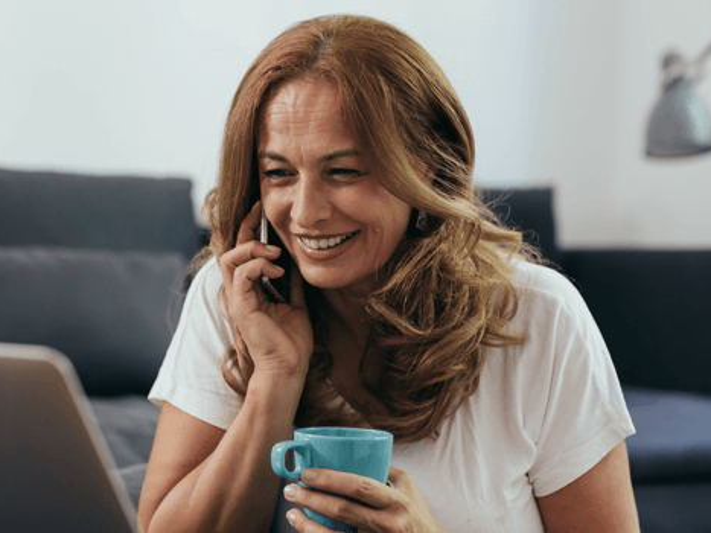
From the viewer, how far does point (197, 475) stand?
917mm

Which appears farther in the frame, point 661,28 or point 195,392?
point 661,28

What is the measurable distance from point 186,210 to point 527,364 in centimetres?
134

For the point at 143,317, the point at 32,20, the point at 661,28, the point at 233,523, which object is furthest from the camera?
the point at 661,28

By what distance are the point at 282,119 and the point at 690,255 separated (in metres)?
1.57

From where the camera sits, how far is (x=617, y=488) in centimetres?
95

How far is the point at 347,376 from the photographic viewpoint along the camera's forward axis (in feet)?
3.44

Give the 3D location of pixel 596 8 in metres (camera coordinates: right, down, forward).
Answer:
(0.84, -0.90, 2.98)

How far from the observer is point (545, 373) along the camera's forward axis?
3.21ft

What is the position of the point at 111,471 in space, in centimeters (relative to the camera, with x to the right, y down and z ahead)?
(-14, 11, 45)

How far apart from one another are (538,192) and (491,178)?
53cm

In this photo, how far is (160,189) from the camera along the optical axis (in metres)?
2.10

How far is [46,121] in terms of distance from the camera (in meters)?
2.26

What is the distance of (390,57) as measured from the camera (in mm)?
943

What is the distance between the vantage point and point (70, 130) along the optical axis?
2.29 metres

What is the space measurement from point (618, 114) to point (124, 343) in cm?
202

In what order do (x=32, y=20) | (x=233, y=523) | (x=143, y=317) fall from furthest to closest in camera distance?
(x=32, y=20) → (x=143, y=317) → (x=233, y=523)

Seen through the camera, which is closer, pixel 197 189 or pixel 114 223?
pixel 114 223

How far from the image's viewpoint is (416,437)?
96 centimetres

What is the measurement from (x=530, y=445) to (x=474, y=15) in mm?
2117

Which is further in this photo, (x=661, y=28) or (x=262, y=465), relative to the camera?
(x=661, y=28)

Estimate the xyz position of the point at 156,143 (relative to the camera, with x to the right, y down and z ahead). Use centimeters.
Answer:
(-58, -36, 240)

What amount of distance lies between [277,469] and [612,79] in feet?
8.87
